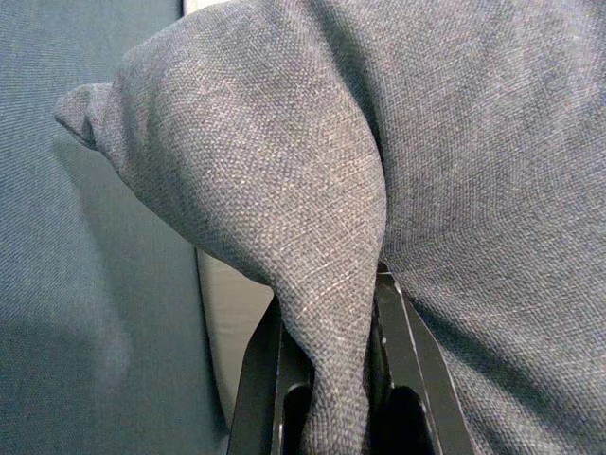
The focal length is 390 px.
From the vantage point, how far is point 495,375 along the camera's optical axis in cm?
8.3

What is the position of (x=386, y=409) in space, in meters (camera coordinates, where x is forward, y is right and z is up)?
(0.065, 0.014, -0.031)

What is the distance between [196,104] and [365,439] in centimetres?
7.8

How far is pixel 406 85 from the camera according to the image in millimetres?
98

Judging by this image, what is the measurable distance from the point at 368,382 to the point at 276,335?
0.019 m

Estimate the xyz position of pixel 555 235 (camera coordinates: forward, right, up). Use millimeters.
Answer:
(92, 60, -2)

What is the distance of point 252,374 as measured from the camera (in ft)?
0.217

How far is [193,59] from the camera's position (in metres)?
0.100

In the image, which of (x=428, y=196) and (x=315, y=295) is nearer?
(x=315, y=295)

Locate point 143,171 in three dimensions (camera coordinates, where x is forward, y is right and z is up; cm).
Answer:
(10.6, -4.5, 1.5)

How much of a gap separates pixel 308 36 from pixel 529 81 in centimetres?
6.0

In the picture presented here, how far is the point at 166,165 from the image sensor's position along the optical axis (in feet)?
0.301

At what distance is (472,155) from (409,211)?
2.1cm

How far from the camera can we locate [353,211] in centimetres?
7.9

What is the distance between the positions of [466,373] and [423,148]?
0.054 meters

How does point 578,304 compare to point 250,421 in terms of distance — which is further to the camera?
point 578,304

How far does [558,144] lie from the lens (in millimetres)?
98

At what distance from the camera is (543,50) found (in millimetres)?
104

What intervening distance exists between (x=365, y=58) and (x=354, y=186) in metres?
0.037

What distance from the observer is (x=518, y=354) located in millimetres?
80

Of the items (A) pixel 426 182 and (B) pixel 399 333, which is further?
(A) pixel 426 182
